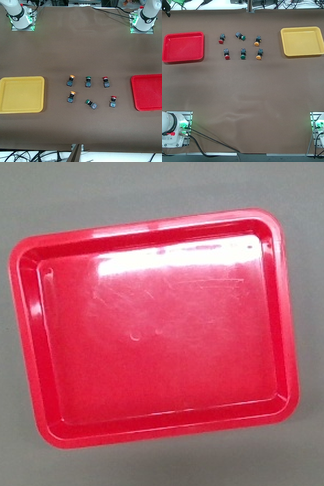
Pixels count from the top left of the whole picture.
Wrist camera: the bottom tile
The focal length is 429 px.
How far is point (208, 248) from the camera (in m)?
0.534
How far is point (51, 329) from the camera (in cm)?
54.2
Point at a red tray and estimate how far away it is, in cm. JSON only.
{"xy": [156, 329], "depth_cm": 54.6}
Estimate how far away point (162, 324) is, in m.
0.545
